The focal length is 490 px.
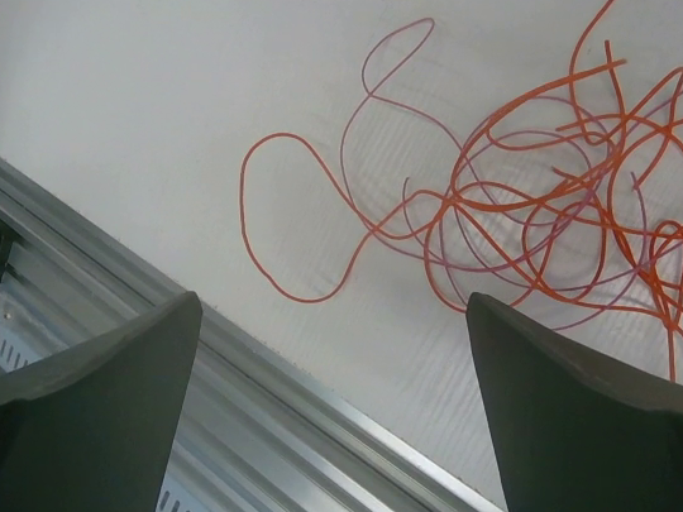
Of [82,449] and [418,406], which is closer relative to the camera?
[82,449]

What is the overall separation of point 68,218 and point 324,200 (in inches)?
9.19

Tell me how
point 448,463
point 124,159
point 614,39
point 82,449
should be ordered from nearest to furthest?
point 82,449 → point 614,39 → point 448,463 → point 124,159

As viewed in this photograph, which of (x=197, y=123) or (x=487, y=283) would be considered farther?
(x=197, y=123)

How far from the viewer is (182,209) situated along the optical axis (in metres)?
0.356

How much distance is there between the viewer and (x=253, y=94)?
0.330 m

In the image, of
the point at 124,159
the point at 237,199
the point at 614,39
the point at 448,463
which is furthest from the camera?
the point at 124,159

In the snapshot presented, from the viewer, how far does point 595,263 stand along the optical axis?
25.2cm

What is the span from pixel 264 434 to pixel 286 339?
0.225 ft

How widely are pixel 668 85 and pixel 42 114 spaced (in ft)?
1.472

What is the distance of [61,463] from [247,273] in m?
0.261

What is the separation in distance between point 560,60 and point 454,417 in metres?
0.204

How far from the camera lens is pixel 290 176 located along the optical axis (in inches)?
12.63

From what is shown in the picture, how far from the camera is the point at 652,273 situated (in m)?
0.241

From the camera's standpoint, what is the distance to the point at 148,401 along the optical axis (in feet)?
0.364

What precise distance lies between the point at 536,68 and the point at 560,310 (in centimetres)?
12.9

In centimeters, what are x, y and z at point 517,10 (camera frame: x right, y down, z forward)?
(9.6, -13.4, 26.7)

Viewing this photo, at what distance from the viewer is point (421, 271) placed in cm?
28.9

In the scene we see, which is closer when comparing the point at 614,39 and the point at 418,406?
the point at 614,39

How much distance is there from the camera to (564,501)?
8.9cm

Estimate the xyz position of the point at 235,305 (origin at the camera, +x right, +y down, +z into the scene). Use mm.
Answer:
(-72, 33, 341)

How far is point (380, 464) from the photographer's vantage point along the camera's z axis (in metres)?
0.306

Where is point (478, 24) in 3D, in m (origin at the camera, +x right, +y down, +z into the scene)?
(0.077, -0.130, 0.274)
